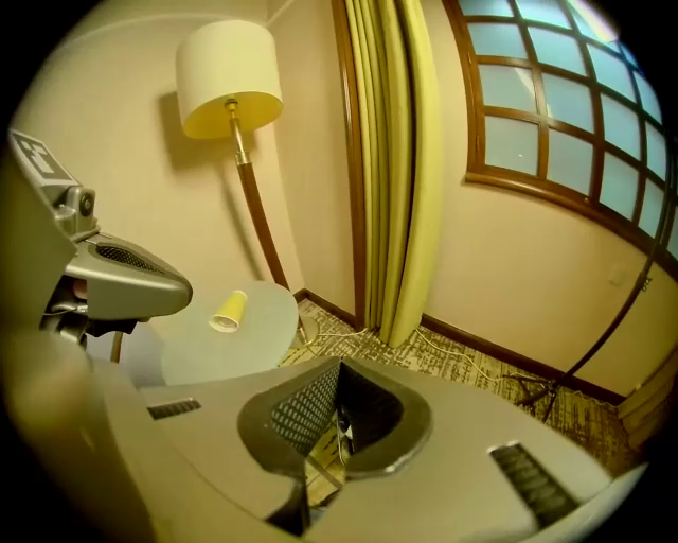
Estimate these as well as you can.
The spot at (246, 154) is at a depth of 493mm.
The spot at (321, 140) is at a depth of 590mm.
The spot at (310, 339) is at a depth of 992mm.
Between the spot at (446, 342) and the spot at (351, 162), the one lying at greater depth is the spot at (446, 342).
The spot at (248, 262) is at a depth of 926mm.
